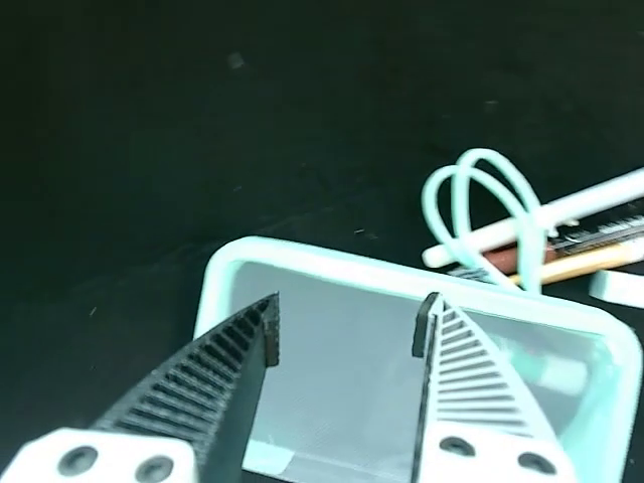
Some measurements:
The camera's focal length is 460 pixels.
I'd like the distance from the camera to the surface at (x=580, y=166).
roughly 0.237 m

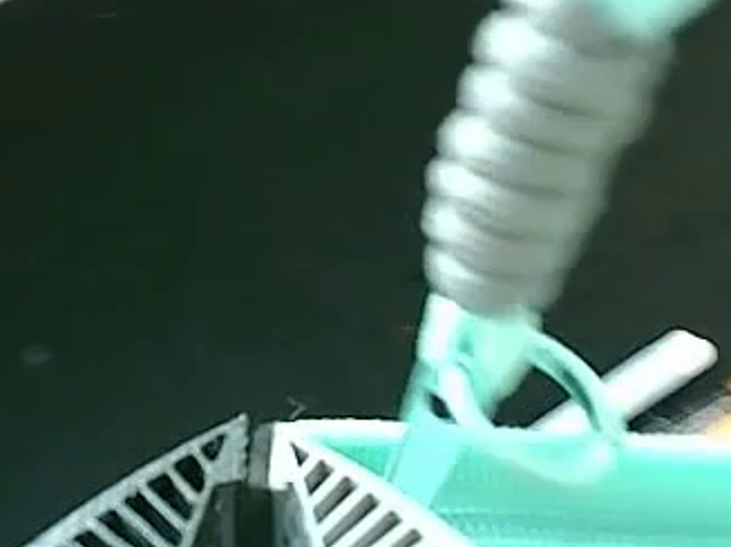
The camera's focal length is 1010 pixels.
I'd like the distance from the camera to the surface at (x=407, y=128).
roughly 0.407 m

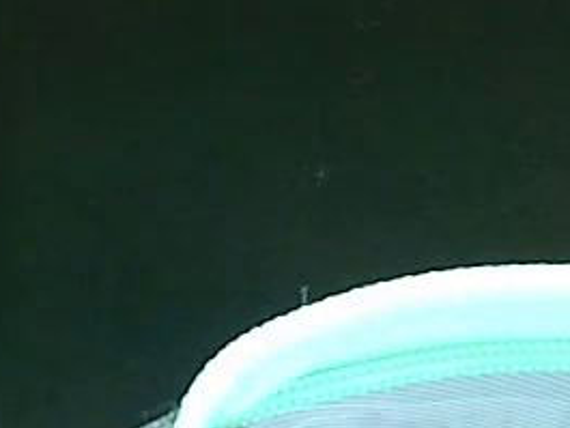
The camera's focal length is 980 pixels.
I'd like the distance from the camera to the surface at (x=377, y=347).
roughly 0.148 m

